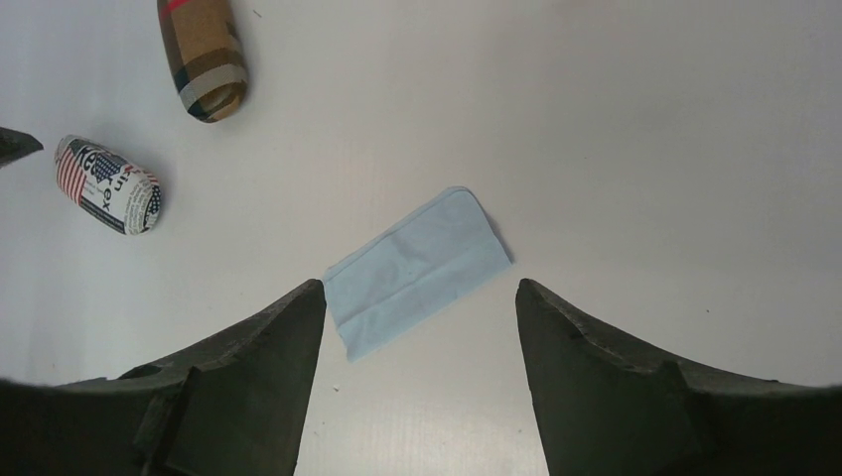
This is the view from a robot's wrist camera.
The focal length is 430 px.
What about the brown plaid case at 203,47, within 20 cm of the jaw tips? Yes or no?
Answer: no
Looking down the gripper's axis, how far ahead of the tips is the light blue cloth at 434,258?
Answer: approximately 3.6 in
